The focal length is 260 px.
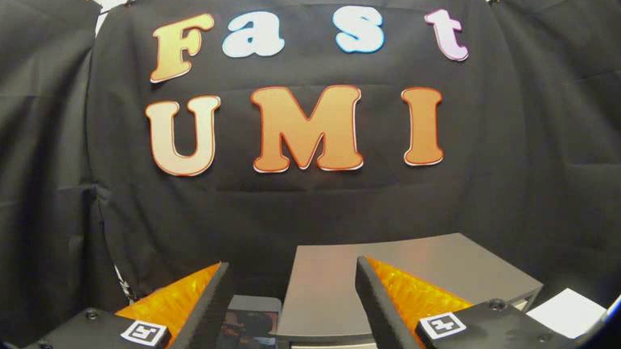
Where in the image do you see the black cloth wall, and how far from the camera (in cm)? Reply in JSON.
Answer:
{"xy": [302, 205], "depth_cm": 87.0}

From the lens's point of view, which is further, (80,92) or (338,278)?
(80,92)

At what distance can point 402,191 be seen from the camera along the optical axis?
0.869 m

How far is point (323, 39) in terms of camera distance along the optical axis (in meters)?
0.851

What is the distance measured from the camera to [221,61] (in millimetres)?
849

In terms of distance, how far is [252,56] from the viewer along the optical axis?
0.849 meters

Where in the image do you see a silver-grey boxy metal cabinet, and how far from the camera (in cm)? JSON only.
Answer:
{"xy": [331, 310], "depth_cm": 31.8}

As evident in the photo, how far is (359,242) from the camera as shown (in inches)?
34.91

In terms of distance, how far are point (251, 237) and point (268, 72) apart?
0.667 metres

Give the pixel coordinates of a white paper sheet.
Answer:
(566, 313)

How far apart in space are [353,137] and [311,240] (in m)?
0.423

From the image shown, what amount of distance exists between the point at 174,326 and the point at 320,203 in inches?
31.49

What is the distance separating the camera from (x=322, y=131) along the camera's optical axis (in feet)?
2.771

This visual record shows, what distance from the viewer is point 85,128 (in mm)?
765

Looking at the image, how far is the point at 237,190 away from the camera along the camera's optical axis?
0.866 m

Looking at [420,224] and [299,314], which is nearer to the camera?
[299,314]

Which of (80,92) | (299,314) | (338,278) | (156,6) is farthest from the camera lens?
(156,6)

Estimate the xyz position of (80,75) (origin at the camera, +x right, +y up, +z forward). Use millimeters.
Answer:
(-967, 466, 716)

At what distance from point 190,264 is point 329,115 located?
0.841m

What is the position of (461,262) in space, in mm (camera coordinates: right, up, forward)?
(278, -188, 403)
